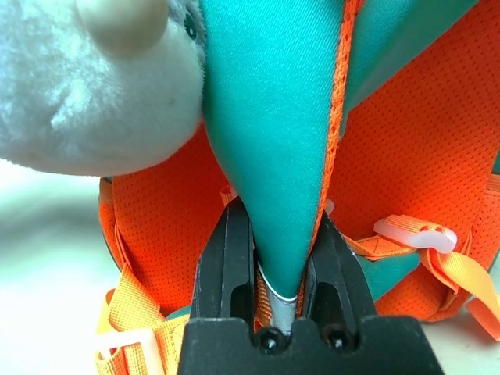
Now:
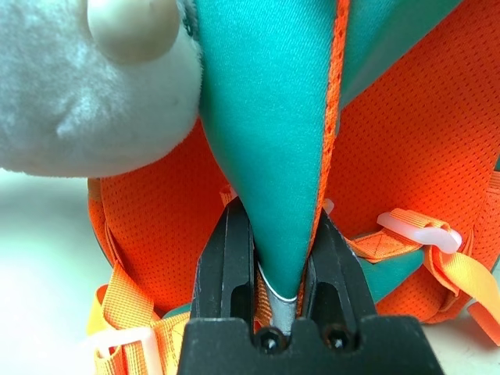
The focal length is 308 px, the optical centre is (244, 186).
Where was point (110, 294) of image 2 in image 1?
[117, 296]
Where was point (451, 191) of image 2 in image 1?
[451, 193]
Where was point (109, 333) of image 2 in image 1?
[112, 335]
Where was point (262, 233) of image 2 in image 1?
[265, 236]
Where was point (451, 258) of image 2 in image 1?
[448, 257]
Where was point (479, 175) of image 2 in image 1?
[477, 178]
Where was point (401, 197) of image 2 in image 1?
[403, 199]
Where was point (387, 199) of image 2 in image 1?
[386, 200]
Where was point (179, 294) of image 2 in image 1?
[182, 295]
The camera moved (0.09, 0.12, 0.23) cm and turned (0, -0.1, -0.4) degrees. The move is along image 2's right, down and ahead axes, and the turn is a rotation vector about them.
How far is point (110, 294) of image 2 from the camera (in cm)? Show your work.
Match in image 1: (117, 296)
Lens distortion: small
Without the rotation = (117, 296) rotated by (0, 0.1, 0.4) degrees = (117, 295)
Shift in x = 117 - 110 = 7 px, too small to triangulate
Depth ~ 13.5 cm
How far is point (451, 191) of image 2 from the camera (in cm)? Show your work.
Match in image 1: (451, 193)
Lens distortion: small
Without the rotation = (451, 193) rotated by (0, 0.1, 0.4) degrees = (452, 194)
Shift in y = 194 - 191 = 3 px, too small to triangulate
Depth ~ 14.4 cm
